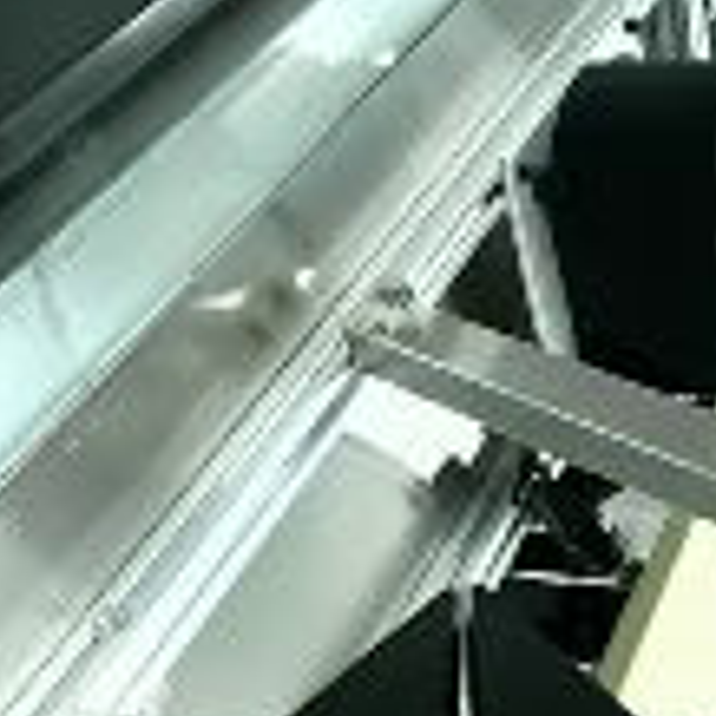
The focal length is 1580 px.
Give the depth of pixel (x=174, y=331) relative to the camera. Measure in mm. ~455 millimeters.
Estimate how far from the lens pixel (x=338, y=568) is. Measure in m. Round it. ~0.53 meters.
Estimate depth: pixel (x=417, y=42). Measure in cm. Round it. ~57 centimeters.
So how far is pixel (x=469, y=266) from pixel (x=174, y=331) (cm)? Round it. ~16 centimeters.
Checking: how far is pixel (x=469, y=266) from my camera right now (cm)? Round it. ~59 centimeters.
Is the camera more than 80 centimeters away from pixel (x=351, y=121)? Nope.
